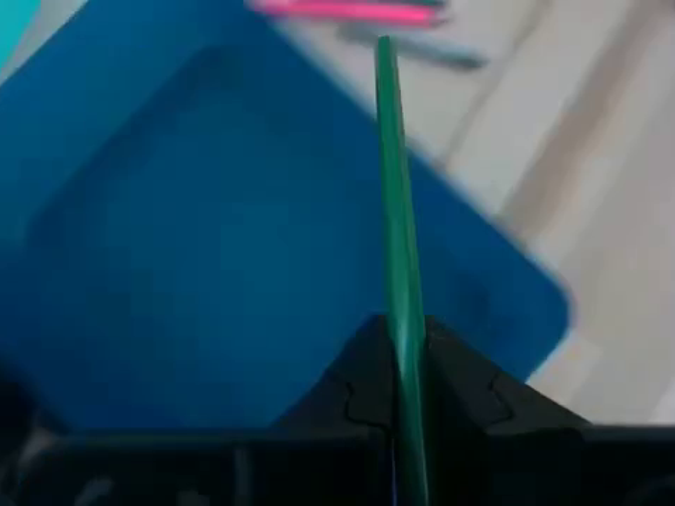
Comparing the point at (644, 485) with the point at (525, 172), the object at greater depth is the point at (525, 172).
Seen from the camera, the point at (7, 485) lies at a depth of 23.8 cm.
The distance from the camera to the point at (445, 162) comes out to 26.4 cm.
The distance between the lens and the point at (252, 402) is 25.8 cm.
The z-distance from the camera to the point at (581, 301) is 25.8 cm.
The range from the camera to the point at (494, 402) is 6.3 cm.
